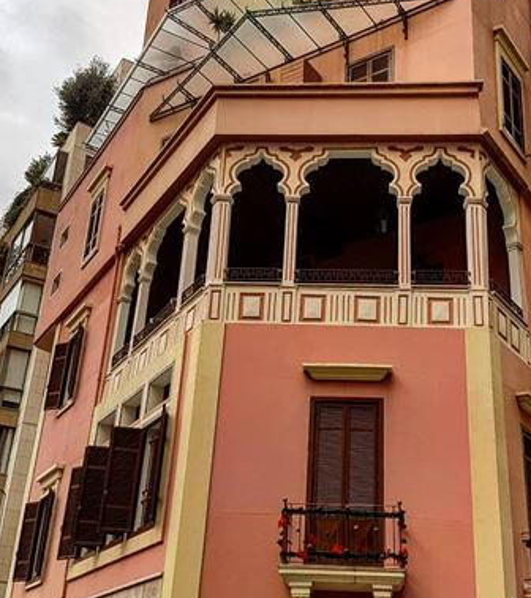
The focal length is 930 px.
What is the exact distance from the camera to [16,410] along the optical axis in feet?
103

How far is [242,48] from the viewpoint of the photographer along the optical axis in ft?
68.6

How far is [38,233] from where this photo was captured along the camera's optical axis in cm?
3461

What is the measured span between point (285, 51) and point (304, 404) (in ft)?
30.3

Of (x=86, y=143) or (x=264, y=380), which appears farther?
(x=86, y=143)

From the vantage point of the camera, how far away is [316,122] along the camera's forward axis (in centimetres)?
1739

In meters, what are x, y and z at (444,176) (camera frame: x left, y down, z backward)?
(-3.59, -2.45, -18.40)

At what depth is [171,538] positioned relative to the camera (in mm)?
14721

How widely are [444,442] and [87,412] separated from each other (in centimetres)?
923

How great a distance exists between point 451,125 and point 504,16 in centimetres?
469

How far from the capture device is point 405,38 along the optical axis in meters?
19.5

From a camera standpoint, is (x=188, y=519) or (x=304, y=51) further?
(x=304, y=51)

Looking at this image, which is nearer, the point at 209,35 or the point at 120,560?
the point at 120,560

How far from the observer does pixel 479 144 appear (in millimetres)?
17056

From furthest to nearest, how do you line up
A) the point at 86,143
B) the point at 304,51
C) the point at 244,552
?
the point at 86,143 > the point at 304,51 > the point at 244,552

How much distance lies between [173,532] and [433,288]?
19.5 feet

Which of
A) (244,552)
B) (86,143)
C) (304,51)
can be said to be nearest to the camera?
(244,552)

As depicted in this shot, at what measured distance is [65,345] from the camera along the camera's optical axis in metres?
24.0

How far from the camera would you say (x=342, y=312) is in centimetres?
1596

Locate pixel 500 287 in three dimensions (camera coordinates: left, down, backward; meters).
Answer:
(-4.44, -0.22, -17.40)

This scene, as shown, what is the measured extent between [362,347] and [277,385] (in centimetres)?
157

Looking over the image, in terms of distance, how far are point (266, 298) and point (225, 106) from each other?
13.2 feet

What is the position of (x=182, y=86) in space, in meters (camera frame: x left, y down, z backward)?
(1.91, -4.90, -21.44)
